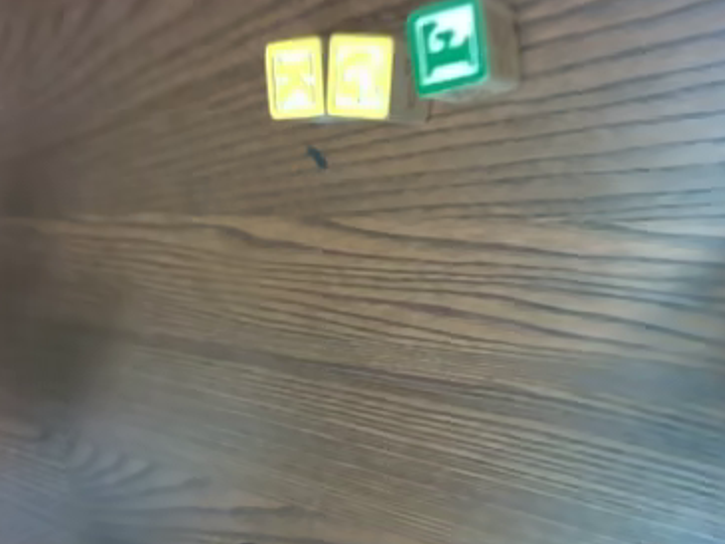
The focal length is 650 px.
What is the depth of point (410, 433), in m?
0.317
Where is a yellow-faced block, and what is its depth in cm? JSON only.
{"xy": [294, 56], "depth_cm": 26.4}
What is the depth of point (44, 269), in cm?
44.5
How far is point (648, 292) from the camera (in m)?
0.244
